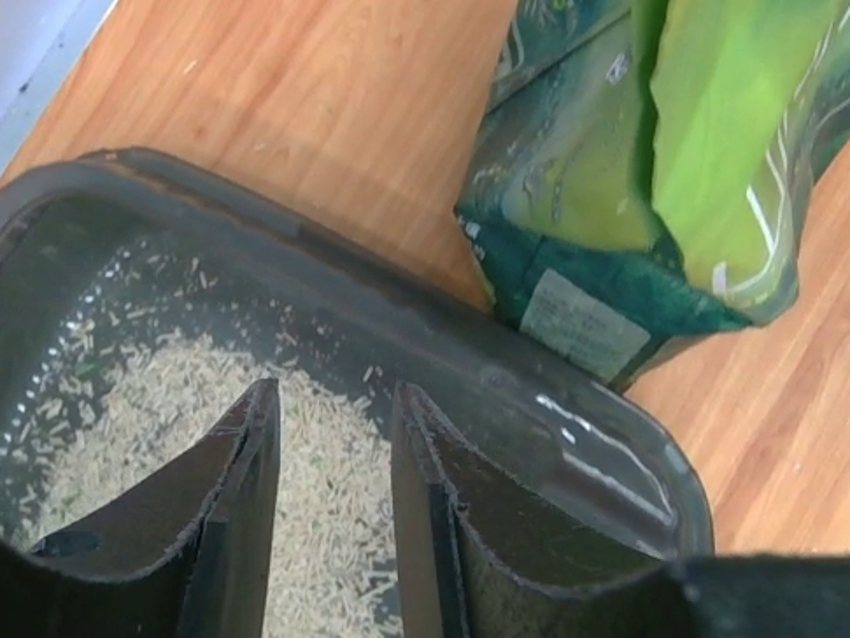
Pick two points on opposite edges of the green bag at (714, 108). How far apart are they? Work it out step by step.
Physical size ≈ 13.8 cm
Opposite edges: (510, 34), (836, 152)
Size in pixels = √((836 − 510)² + (152 − 34)²) = 347 px
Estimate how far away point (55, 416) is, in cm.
42.0
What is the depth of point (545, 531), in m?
0.08
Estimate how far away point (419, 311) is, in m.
0.31
